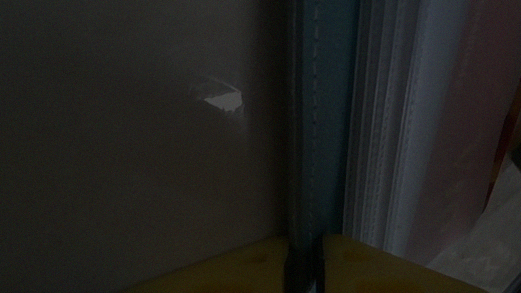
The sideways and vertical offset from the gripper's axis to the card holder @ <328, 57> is 0.004 meters to the right and 0.050 meters up.
